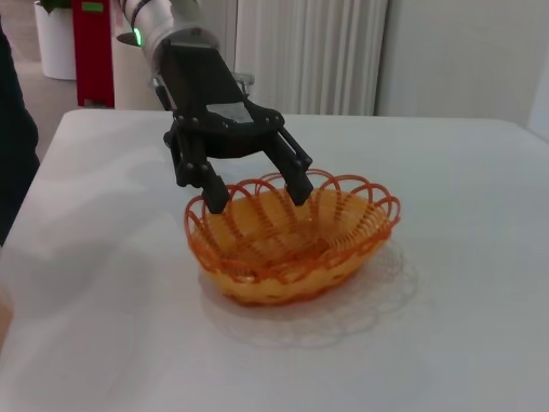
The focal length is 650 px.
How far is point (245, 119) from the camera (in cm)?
45.9
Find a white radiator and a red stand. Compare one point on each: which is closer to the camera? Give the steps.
White radiator: at (315, 24), depth ≈ 161.5 cm
Red stand: at (93, 40), depth ≈ 322.1 cm
Depths: 161.5 < 322.1
Answer: white radiator
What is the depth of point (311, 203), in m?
0.52
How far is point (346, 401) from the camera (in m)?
0.35
